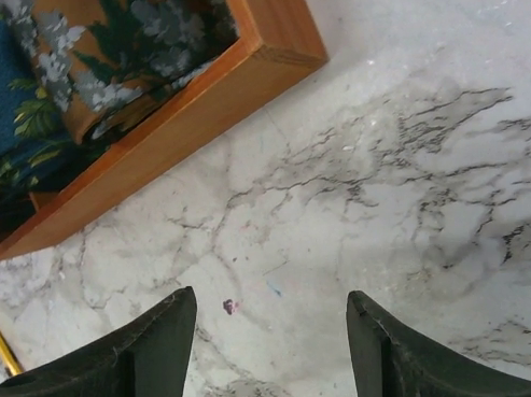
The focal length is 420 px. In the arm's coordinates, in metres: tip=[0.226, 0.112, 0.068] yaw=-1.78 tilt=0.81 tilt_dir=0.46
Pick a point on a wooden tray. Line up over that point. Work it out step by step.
Wooden tray: at (278, 50)
Going straight down, the gripper lands at: (340, 261)
Error right in the image ≈ -0.005 m
Error up in the image ≈ 0.085 m
Image right, in the arm's axes = (cos(yaw), sin(yaw)) = (cos(-1.78), sin(-1.78)) = (-0.208, -0.978)
Image up, in the arm's axes = (-sin(yaw), cos(yaw)) = (0.978, -0.208)
Move = error right × image right + error up × image up = -0.005 × (-0.208, -0.978) + 0.085 × (0.978, -0.208) = (0.084, -0.013) m
Goal = tip + move = (0.226, 0.112) + (0.084, -0.013) = (0.310, 0.099) m
Length of the move = √(0.084² + (-0.013)²) = 0.085 m
Lined up already (within 0.02 m)? 0.085 ≥ 0.02, so no
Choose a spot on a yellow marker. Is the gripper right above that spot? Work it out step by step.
Yellow marker: at (5, 353)
Going straight down, the gripper lands at: (340, 261)
Error right in the image ≈ -0.367 m
Error up in the image ≈ -0.151 m
Image right, in the arm's axes = (cos(yaw), sin(yaw)) = (cos(-1.78), sin(-1.78)) = (-0.208, -0.978)
Image up, in the arm's axes = (-sin(yaw), cos(yaw)) = (0.978, -0.208)
Move = error right × image right + error up × image up = -0.367 × (-0.208, -0.978) + (-0.151) × (0.978, -0.208) = (-0.071, 0.390) m
Goal = tip + move = (0.226, 0.112) + (-0.071, 0.390) = (0.155, 0.502) m
Length of the move = √((-0.071)² + 0.390²) = 0.396 m
Lined up (within 0.02 m)? 0.396 ≥ 0.02, so no
